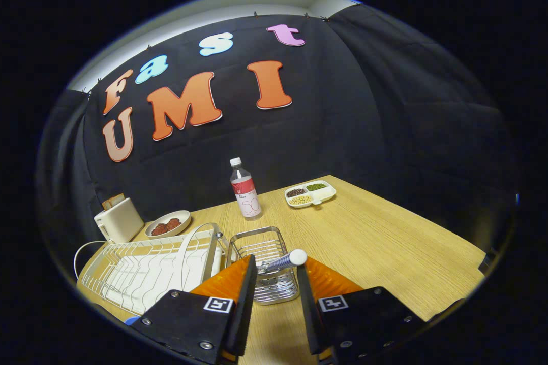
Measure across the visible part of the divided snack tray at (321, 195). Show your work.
True span ≈ 16.0 cm
Edges: (286, 200), (334, 187)
Span in the image = √((334 - 286)² + (200 - 187)²) = 50 px
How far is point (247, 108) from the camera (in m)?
0.63
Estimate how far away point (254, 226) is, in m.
0.43
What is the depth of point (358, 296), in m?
0.06
